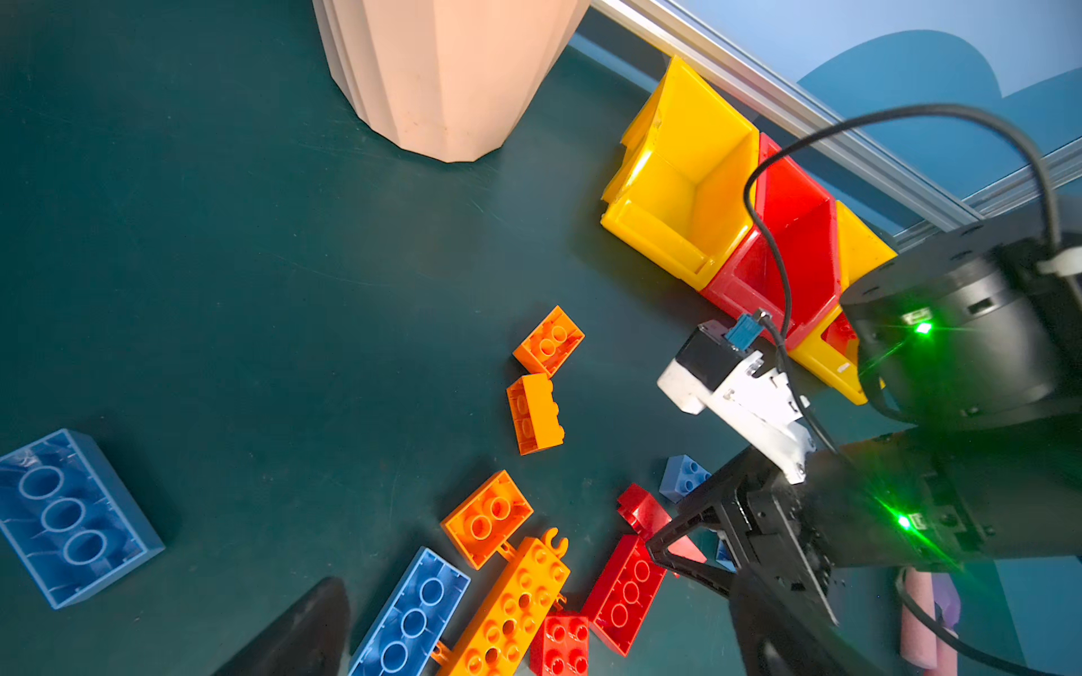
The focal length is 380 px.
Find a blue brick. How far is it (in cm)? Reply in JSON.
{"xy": [418, 609], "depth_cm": 20.9}
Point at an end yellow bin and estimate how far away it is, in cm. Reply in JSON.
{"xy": [674, 193], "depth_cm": 43.1}
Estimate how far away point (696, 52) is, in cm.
40.1
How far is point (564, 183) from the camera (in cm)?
37.2
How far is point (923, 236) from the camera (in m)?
0.653
